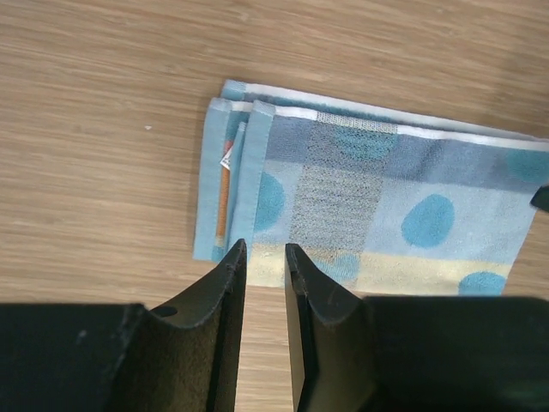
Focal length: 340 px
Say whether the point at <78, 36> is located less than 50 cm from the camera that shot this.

Yes

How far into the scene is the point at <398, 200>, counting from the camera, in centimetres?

25 cm

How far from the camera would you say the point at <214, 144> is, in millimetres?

225 mm

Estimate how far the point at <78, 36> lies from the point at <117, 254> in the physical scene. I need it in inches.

6 in

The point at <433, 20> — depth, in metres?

0.23 m

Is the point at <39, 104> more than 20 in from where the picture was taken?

No

